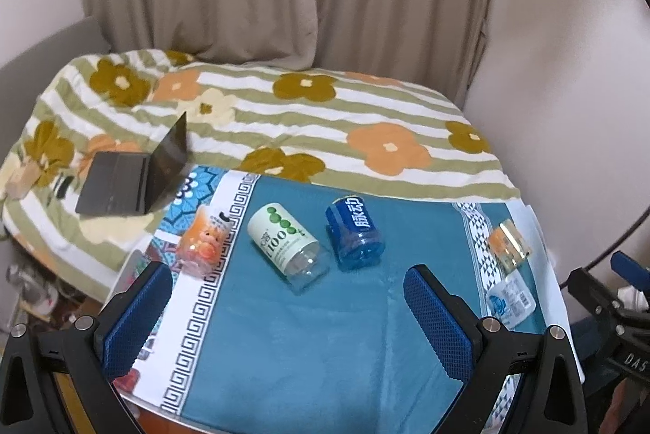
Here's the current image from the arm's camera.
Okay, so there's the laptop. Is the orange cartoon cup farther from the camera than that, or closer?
Closer.
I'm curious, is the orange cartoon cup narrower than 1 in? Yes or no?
No.
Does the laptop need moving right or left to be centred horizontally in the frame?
Right.
